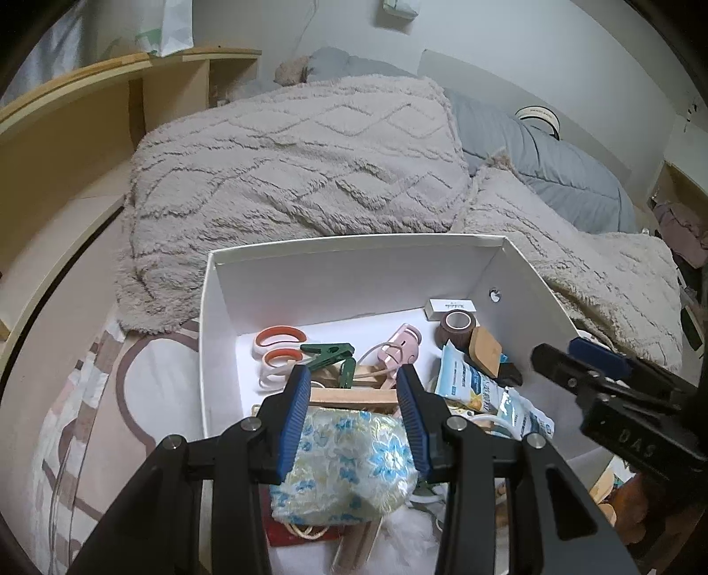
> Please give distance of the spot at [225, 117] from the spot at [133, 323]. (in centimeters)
Estimated: 33.0 centimeters.
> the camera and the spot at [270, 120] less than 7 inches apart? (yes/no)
no
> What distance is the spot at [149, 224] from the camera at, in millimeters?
Roughly 233 millimeters from the viewpoint.
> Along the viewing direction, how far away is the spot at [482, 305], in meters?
Estimated at 0.325 meters.
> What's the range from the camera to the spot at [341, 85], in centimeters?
Approximately 39.4 centimeters.
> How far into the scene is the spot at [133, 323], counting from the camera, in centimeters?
The depth is 20.5 centimeters.
